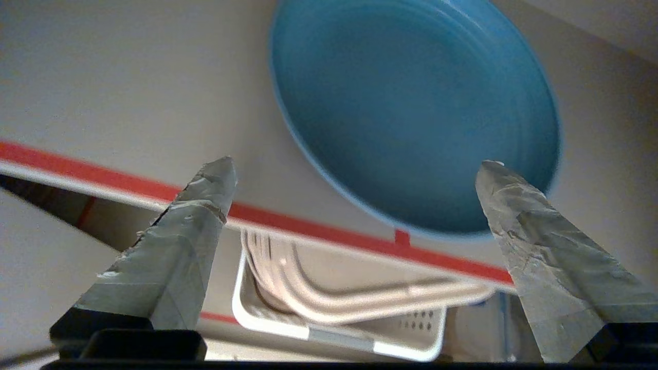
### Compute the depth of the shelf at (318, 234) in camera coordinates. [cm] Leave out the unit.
17.3

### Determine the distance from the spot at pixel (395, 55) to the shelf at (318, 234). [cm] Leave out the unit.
13.7

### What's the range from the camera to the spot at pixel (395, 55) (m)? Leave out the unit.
0.227

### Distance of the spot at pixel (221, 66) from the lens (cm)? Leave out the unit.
18.0

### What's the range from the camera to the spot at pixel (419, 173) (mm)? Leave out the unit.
201

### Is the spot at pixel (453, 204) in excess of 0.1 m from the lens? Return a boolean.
True

